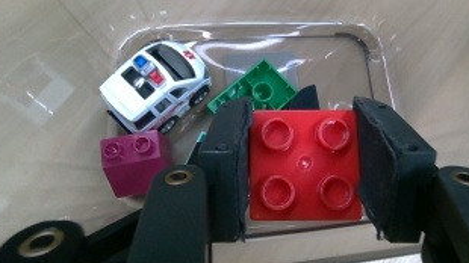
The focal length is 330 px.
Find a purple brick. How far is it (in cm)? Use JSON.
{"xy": [135, 162], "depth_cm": 17.8}
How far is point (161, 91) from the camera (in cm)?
18.3
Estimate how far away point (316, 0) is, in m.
0.262
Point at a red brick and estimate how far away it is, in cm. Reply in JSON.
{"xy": [304, 163], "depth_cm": 9.4}
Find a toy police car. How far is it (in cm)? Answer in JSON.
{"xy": [153, 89], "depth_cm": 18.3}
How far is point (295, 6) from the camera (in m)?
0.258
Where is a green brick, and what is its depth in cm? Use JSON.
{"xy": [259, 85], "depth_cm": 20.6}
